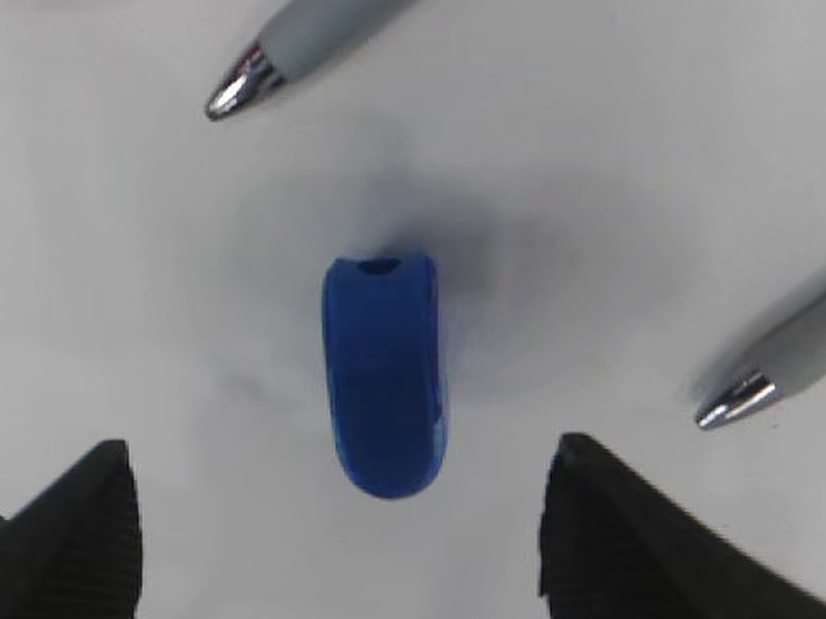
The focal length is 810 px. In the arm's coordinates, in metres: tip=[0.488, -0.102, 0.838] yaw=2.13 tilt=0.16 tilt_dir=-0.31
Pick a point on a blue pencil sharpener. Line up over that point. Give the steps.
Blue pencil sharpener: at (382, 373)
Going straight down, the gripper lands at: (345, 398)
Error right in the picture ≈ 0.006 m
Error up in the picture ≈ 0.003 m
Picture right, in the arm's axes = (cos(yaw), sin(yaw)) = (cos(2.13), sin(2.13)) = (-0.531, 0.848)
Picture up, in the arm's axes = (-sin(yaw), cos(yaw)) = (-0.848, -0.531)
Move = error right × picture right + error up × picture up = 0.006 × (-0.531, 0.848) + 0.003 × (-0.848, -0.531) = (-0.006, 0.003) m
Goal = tip + move = (0.488, -0.102) + (-0.006, 0.003) = (0.482, -0.099) m
Length of the move = √((-0.006)² + 0.003²) = 0.007 m
Already lined up (within 0.02 m)? 0.007 < 0.02, so yes
